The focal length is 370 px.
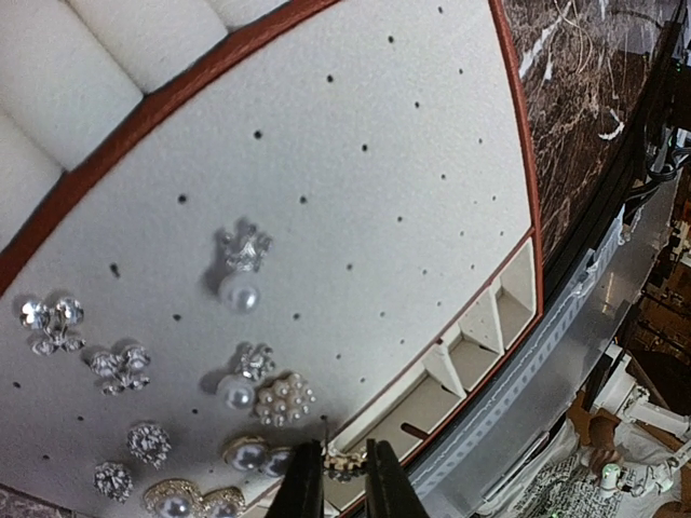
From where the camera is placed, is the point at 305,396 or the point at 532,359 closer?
the point at 305,396

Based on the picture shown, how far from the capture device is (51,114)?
3.5 cm

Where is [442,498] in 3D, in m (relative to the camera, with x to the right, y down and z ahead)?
(0.102, 0.229, 0.298)

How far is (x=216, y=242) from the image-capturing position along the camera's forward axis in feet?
0.18

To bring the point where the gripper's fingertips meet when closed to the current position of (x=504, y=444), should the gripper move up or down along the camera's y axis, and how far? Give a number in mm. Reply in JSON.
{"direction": "down", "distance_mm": 144}

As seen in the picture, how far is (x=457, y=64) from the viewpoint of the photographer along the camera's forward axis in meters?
0.07

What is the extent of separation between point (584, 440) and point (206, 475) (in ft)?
3.70

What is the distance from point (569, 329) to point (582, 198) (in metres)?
0.15

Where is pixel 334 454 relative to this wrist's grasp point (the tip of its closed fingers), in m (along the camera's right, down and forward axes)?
(-0.003, -0.007, -0.011)

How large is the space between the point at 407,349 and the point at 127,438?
0.237 ft

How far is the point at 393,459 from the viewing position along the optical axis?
0.257 ft

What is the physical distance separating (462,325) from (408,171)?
0.10m

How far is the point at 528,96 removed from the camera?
119 mm

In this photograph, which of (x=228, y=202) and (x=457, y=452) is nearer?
(x=228, y=202)

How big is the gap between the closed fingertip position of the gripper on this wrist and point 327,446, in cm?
0.7

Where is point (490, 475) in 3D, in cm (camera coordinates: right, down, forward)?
(20.0, 27.8, 39.6)

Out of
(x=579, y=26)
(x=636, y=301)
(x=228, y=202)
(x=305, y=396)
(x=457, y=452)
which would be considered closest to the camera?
(x=228, y=202)

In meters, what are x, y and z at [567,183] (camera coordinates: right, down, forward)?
(0.121, -0.040, 0.166)

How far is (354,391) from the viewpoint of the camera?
9.3 cm

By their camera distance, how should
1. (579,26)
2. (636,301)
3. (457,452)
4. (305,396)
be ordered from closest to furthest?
(305,396) → (579,26) → (457,452) → (636,301)

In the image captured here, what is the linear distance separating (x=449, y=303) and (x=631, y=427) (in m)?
1.18

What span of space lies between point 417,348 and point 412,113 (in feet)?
0.21

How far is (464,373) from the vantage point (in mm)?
148

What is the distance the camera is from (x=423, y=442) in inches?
5.44

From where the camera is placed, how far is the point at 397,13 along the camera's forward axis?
0.05 m

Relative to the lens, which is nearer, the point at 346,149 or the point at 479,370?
the point at 346,149

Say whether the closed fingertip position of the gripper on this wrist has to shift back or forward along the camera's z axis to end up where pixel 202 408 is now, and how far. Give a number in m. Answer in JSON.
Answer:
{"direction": "back", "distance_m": 0.025}
